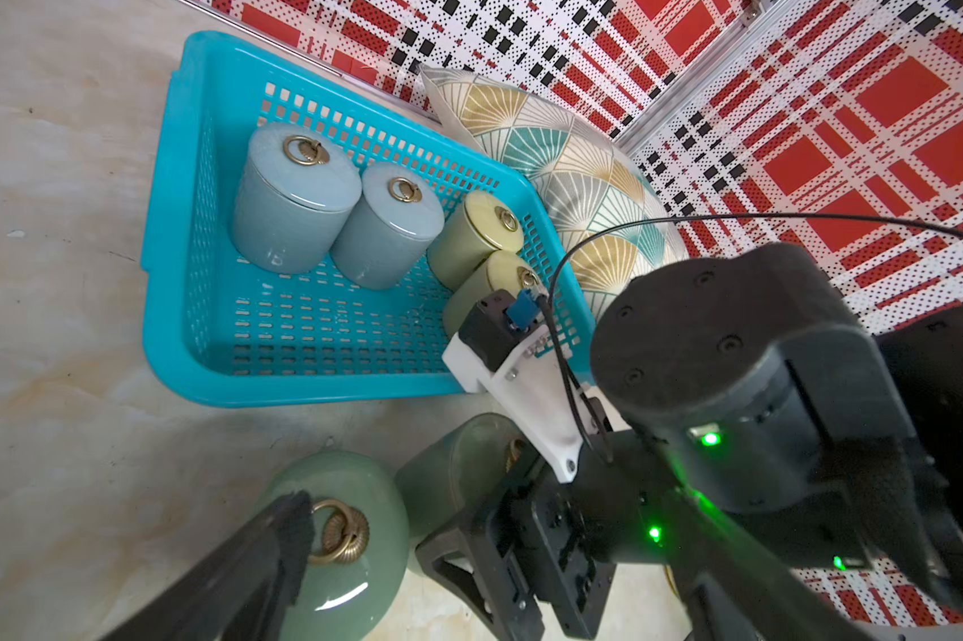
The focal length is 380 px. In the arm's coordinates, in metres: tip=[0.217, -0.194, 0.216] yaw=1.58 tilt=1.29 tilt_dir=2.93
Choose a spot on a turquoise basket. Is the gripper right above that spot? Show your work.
Turquoise basket: at (251, 335)
Where the gripper would land: (318, 580)
Gap right in the picture ≈ -0.063 m
Gap up in the picture ≈ 0.147 m
Picture right, in the arm's axes = (cos(yaw), sin(yaw)) = (cos(1.58), sin(1.58)) = (-0.009, 1.000)
Picture up, in the arm's axes = (-sin(yaw), cos(yaw)) = (-1.000, -0.009)
Move = gap right × picture right + gap up × picture up = -0.063 × (-0.009, 1.000) + 0.147 × (-1.000, -0.009) = (-0.146, -0.064) m
Target = tip + move = (0.217, -0.194) + (-0.146, -0.064) = (0.071, -0.258) m
Distance to move = √((-0.146)² + (-0.064)²) = 0.159 m
Lined up (within 0.02 m)? 0.159 ≥ 0.02, so no
